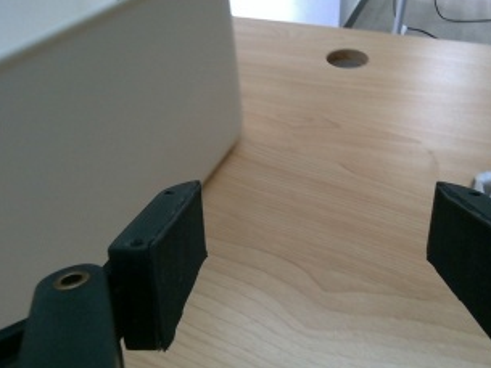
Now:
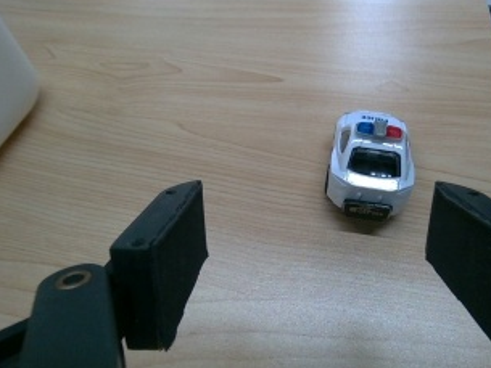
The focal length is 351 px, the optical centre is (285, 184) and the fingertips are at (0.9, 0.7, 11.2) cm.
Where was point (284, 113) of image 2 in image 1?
[424, 167]
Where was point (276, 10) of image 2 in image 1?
[410, 88]
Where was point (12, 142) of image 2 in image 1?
[223, 163]
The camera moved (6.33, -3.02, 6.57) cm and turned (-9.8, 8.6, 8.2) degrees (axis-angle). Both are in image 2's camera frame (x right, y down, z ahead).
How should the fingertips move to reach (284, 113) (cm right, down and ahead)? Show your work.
In image 1: (424, 167)
Lens distortion: small
Without the rotation = (424, 167) rotated by (9.8, -8.6, -8.2) degrees = (361, 92)
Parallax in x = 361 − 284 = 77 px
Pixels from centre = 361 − 285 = 76 px
Depth = (focal length × move right − pixels from centre × move ahead) / parallax = (351 × 6.33 − 76 × 6.57) / 77 = (2221.83 − 499.32) / 77 = 1722.51 / 77 = 22.4 cm
Right of the camera = (x − centre x) × depth / focal length = (284 − 285) × 22.4 / 351 = -0.1 cm
Down from the camera = (y − centre y) × depth / focal length = (113 − 184) × 22.4 / 351 = -4.5 cm
From the fingertips = (right, down, depth) − fingertips = (-0.1, -4.5, 22.4) − (0.9, 0.7, 11.2) = (-1.0, -5.2, 11.2) cm
Between the fingers? no
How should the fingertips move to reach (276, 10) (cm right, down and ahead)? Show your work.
In image 1: (410, 88)
Lens distortion: small
Without the rotation = (410, 88) rotated by (9.8, -8.6, -8.2) degrees = (340, 11)
Parallax in x = 340 − 276 = 64 px
Pixels from centre = 340 − 285 = 55 px
Depth = (focal length × move right − pixels from centre × move ahead) / parallax = (351 × 6.33 − 55 × 6.57) / 64 = (2221.83 − 361.35) / 64 = 1860.48 / 64 = 29.1 cm
Right of the camera = (x − centre x) × depth / focal length = (276 − 285) × 29.1 / 351 = -0.7 cm
Down from the camera = (y − centre y) × depth / focal length = (10 − 184) × 29.1 / 351 = -14.4 cm
From the fingertips = (right, down, depth) − fingertips = (-0.7, -14.4, 29.1) − (0.9, 0.7, 11.2) = (-1.6, -15.1, 17.9) cm
Between the fingers? no
